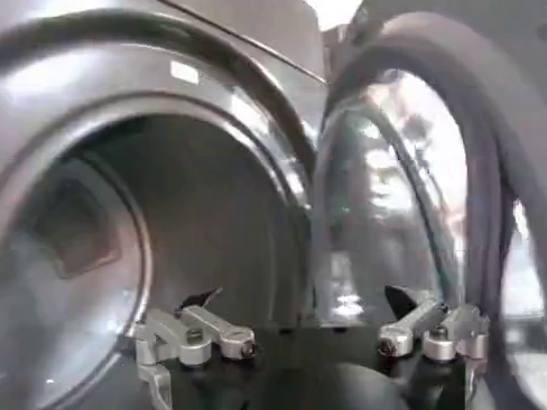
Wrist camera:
I want to know how far point <267, 133> is from the camera. Reply in plain English.
The depth is 20.0 inches.
Looking at this photo, what's the depth of point <22, 37>? Reply in plain English.
Roughly 10.9 inches from the viewpoint.
Which is the more distant of point <276, 174> and point <194, 36>? Reply in plain English.
Point <276, 174> is deeper.
How far is point <316, 344> from me, looking through this camera? Reply in plain English.
That's 5.9 inches.
point <222, 369> further than 3 inches from cam
(Y/N)
Y.
